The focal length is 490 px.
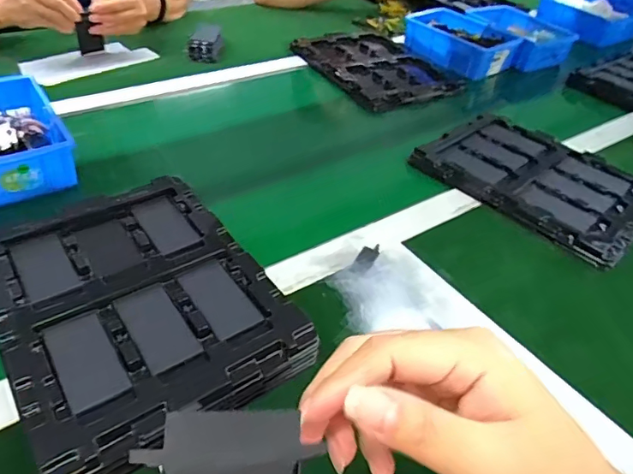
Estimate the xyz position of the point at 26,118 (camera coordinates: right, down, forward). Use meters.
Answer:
(-0.381, -0.156, 0.620)

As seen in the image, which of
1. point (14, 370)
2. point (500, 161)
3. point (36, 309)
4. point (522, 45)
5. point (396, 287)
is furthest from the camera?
point (522, 45)

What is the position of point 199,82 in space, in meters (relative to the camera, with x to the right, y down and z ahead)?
(-0.206, -0.270, 0.840)

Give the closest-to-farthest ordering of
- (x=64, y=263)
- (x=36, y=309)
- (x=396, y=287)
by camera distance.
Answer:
1. (x=36, y=309)
2. (x=64, y=263)
3. (x=396, y=287)

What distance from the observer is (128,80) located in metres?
0.820

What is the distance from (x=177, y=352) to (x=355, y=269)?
20.7 cm

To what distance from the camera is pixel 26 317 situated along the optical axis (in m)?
0.389

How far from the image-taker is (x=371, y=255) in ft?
1.769

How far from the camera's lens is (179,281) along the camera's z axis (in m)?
0.444

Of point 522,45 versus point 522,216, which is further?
point 522,45

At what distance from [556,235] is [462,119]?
0.256 meters

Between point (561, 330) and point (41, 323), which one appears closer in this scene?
point (41, 323)

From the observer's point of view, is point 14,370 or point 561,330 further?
point 561,330

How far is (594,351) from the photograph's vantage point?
523 millimetres

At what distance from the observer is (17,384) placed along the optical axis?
1.139 feet

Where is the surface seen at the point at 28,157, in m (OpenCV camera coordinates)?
(-0.316, -0.088, 0.519)

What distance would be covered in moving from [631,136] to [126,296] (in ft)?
2.574

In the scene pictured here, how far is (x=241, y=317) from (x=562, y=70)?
90.0 cm

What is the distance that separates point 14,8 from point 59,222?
1.538ft

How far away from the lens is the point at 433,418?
172 millimetres

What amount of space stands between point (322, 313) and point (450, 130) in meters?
0.394

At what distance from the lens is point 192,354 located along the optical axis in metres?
0.389

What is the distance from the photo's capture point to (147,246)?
0.472m
